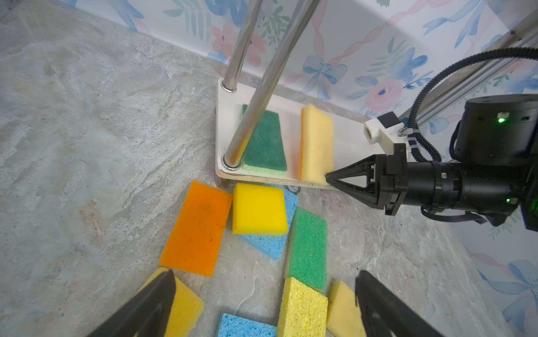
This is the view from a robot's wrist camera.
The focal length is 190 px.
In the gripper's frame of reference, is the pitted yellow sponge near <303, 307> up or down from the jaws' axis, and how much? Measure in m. down: 0.194 meters
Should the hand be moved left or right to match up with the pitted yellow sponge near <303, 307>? right
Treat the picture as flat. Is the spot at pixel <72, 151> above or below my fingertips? above
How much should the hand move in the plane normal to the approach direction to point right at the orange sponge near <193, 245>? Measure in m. left: 0.092 meters and down: 0.104 meters
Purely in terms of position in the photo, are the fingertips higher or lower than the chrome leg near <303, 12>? lower
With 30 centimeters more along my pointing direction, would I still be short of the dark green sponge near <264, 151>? no
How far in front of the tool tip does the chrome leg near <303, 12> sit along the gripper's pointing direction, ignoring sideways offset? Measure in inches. 3.8 inches
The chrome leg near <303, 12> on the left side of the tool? no
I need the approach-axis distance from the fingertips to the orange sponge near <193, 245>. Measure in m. 0.124 meters
